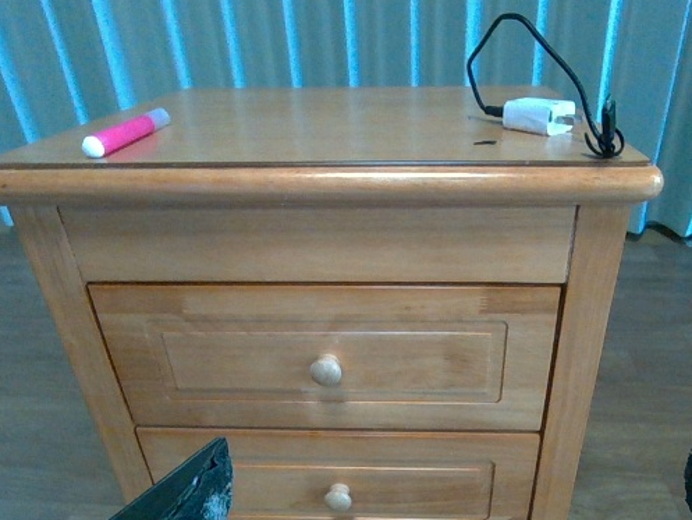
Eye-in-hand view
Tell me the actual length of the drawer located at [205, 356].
0.371 meters

